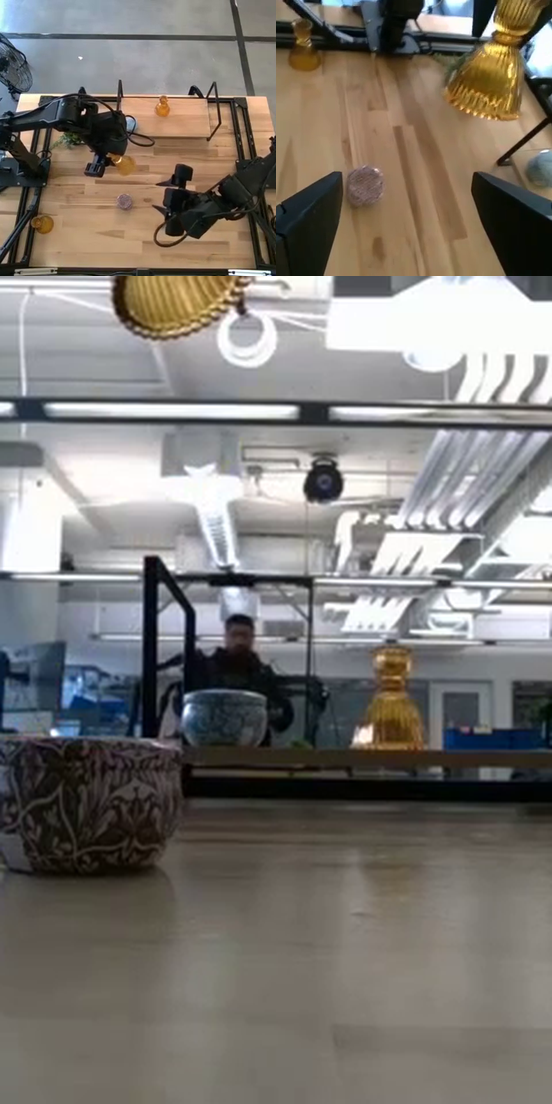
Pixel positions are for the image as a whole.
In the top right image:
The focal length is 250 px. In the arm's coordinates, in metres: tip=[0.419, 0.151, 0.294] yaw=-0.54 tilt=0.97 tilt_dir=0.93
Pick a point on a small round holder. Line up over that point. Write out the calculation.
Small round holder: pixel (365, 185)
Where the gripper would land: (366, 270)
Gap right in the picture: about -0.010 m
Gap up in the picture: about 0.113 m
Picture right, in the arm's axes = (cos(yaw), sin(yaw)) = (cos(-0.54), sin(-0.54)) = (0.858, -0.514)
Picture up, in the arm's axes = (-sin(yaw), cos(yaw)) = (0.514, 0.858)
Move = gap right * picture right + gap up * picture up = -0.010 * (0.858, -0.514) + 0.113 * (0.514, 0.858) = (0.050, 0.102) m
Goal = tip + move = (0.419, 0.151) + (0.050, 0.102) = (0.469, 0.253) m
Length of the move = sqrt(0.050^2 + 0.102^2) = 0.114 m
Already lined up (within 0.02 m)? 0.114 >= 0.02, so no
